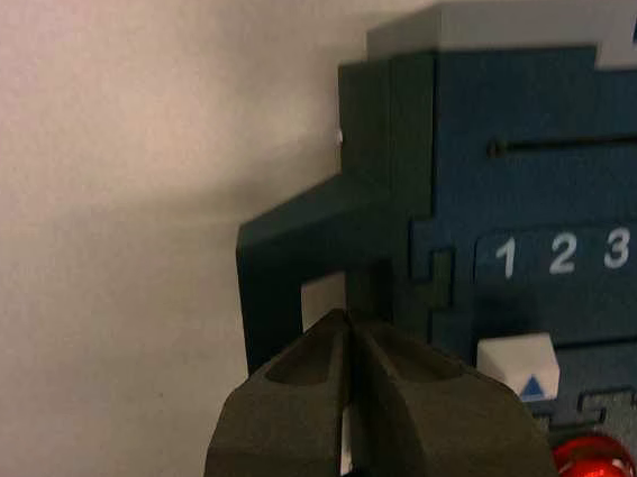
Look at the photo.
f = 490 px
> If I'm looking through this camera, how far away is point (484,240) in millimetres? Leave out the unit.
114
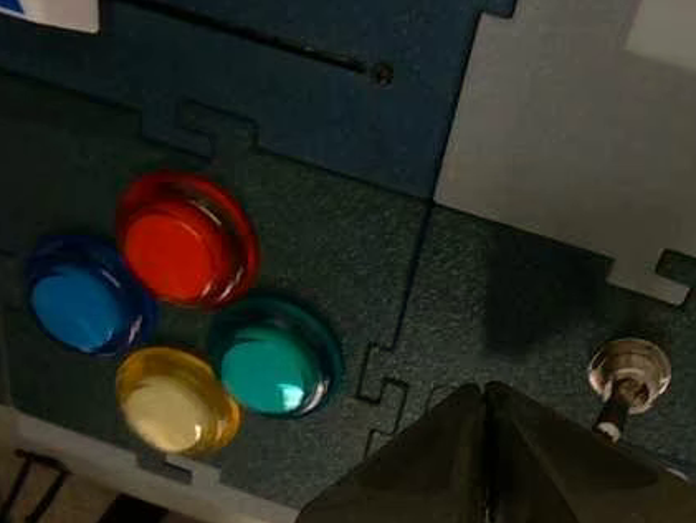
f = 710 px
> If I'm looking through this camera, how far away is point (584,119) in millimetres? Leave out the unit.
121
